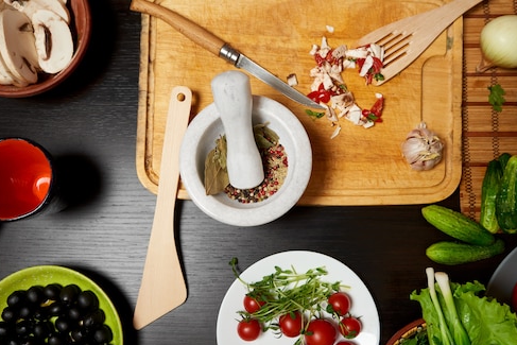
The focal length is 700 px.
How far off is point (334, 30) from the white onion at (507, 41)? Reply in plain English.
It's about 21.0 cm.

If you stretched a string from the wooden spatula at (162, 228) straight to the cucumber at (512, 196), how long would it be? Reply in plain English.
That's roughly 42.4 cm.

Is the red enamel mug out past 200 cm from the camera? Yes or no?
No

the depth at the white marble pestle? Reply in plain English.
Approximately 75.6 cm.

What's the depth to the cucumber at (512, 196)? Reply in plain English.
About 84.0 cm from the camera.

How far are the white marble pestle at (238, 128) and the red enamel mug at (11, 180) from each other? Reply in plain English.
That's roughly 29.1 cm.

